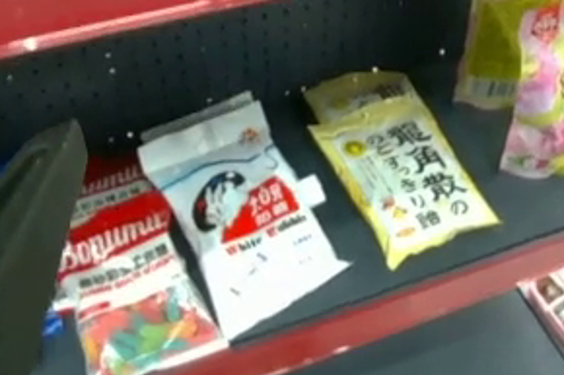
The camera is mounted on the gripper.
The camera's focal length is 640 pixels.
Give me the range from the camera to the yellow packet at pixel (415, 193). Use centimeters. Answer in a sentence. The range from the camera to the yellow packet at pixel (415, 193) is 66.5 cm.
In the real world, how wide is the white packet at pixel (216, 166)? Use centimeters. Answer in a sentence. The physical width of the white packet at pixel (216, 166) comes out to 12.0 cm.
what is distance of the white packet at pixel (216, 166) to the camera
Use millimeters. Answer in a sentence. The depth of the white packet at pixel (216, 166) is 658 mm.
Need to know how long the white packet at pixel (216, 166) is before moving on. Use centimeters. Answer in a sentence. The object referred to as the white packet at pixel (216, 166) is roughly 21.1 cm long.
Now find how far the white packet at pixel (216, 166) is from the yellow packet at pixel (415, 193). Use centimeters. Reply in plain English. Straight-line distance, the yellow packet at pixel (415, 193) to the white packet at pixel (216, 166): 20.8 cm.
